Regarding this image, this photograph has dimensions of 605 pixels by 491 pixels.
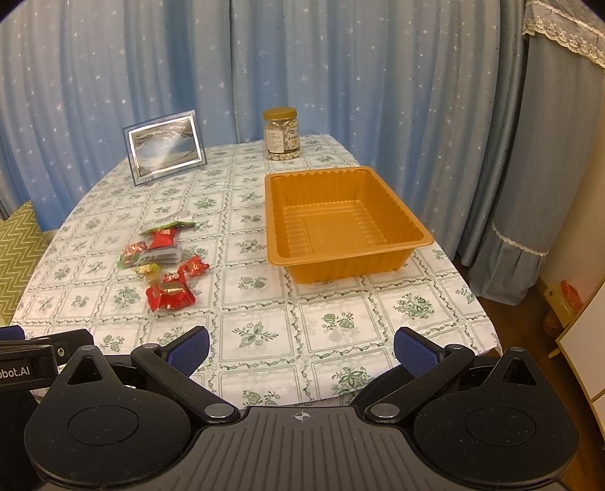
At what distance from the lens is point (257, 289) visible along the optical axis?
387mm

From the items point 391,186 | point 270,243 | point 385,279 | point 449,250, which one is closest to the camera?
point 270,243

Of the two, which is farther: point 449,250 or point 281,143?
point 449,250

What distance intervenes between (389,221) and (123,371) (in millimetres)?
438

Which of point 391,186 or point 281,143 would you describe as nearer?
point 281,143

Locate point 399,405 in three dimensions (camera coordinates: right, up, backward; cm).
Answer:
(2.4, -3.5, -5.9)

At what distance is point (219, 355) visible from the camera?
12.06 inches

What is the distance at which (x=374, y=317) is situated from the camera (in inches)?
13.41

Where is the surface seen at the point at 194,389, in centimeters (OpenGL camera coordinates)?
(-2.7, -3.3, -6.4)

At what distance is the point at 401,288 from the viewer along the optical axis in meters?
0.38

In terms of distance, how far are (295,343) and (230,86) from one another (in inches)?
34.90

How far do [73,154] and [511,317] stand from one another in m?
2.23

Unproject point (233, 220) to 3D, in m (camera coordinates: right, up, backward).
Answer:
(-0.128, 0.078, -0.528)

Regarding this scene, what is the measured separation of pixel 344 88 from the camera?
0.94m

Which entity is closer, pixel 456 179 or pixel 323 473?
pixel 323 473

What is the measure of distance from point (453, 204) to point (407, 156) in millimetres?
476

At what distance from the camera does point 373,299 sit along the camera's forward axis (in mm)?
364

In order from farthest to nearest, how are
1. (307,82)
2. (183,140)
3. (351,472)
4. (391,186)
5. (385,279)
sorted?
1. (391,186)
2. (307,82)
3. (183,140)
4. (385,279)
5. (351,472)

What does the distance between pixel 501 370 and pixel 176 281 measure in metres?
0.40

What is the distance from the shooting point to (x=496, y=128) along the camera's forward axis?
39.39 inches

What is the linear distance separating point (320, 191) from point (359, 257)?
0.24 m

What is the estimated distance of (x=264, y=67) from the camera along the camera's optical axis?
32.77 inches

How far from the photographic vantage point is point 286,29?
732mm
